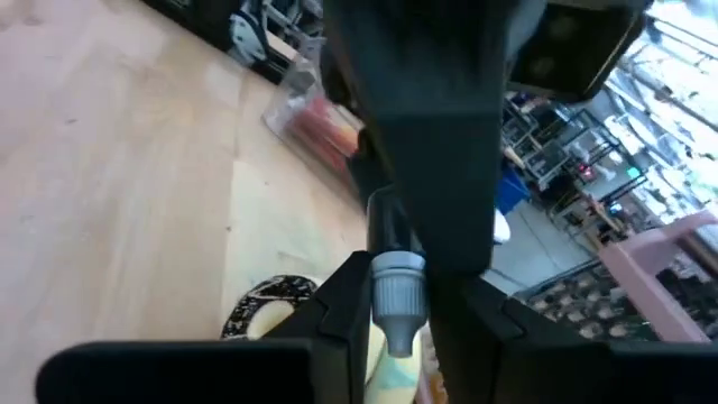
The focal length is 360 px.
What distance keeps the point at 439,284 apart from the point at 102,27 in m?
0.426

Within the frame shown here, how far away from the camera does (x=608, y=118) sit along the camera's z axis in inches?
182.35

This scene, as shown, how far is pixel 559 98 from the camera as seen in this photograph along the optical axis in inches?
6.47

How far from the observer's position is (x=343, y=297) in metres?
0.074

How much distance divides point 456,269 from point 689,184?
558.3 centimetres

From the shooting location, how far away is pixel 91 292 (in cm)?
20.3

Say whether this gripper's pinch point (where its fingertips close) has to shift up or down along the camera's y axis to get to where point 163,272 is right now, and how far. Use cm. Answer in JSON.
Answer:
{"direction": "down", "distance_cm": 2.7}

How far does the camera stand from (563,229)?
16.631ft

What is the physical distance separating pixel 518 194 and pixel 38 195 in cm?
323.7

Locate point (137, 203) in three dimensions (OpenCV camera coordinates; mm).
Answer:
(-160, 0, 258)

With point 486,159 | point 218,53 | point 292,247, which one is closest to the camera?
point 486,159

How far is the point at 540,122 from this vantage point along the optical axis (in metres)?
4.868

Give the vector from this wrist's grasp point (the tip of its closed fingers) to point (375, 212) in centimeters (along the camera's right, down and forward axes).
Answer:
(-0.6, -1.6, 0.8)

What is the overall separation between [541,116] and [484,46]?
5445 millimetres

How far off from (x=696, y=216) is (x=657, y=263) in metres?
0.041

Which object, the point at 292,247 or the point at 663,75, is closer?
the point at 292,247

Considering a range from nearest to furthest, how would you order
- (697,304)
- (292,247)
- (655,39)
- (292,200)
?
(697,304) < (292,247) < (292,200) < (655,39)

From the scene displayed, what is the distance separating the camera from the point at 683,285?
253 millimetres

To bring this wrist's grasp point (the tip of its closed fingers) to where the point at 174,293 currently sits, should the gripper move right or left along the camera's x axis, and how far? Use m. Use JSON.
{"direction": "left", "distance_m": 0.132}

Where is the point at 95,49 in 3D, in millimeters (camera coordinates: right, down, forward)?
(-241, -140, 327)

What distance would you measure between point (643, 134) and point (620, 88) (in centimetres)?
64.4

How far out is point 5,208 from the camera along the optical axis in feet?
0.657

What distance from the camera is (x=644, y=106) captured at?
442.3cm

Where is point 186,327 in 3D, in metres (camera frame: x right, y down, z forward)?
(-0.110, 0.078, 0.228)

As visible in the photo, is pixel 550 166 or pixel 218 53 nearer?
pixel 218 53

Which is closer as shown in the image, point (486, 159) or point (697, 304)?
point (486, 159)

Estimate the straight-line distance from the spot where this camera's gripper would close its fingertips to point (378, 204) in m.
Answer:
0.021
